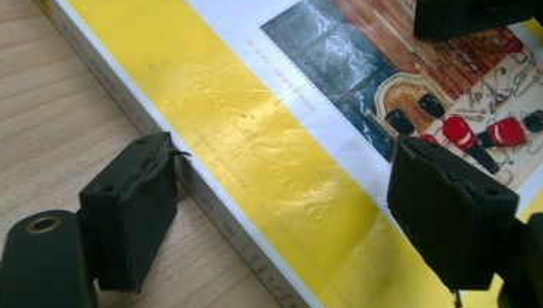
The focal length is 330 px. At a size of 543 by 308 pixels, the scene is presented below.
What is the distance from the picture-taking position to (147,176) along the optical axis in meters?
0.072

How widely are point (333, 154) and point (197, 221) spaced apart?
4.9 centimetres

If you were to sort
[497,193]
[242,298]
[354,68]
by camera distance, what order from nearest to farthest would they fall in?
[497,193]
[242,298]
[354,68]

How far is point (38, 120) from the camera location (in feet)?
0.329

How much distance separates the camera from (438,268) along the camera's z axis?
0.073m

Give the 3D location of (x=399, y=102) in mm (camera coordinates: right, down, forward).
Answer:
(46, -18, 120)

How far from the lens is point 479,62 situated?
136 millimetres

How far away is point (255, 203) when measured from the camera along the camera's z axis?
99 millimetres

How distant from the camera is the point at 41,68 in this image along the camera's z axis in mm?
109

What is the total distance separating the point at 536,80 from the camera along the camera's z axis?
0.138 metres

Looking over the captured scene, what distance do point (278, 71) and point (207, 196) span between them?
48mm

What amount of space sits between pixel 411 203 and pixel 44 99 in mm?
116

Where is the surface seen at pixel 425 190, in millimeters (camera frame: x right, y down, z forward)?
(36, 9, 78)

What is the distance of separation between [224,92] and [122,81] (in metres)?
0.033

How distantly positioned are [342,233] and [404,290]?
23 mm

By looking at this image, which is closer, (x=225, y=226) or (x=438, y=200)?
(x=438, y=200)

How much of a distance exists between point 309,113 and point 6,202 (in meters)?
0.092

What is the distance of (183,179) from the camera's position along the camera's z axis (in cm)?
10.6

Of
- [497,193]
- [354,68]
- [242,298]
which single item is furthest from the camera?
[354,68]

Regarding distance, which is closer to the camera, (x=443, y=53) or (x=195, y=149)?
(x=195, y=149)

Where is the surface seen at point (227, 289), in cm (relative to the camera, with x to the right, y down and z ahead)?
(-1.3, 4.1, 9.7)

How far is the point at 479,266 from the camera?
0.065m

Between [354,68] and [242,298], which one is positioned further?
[354,68]
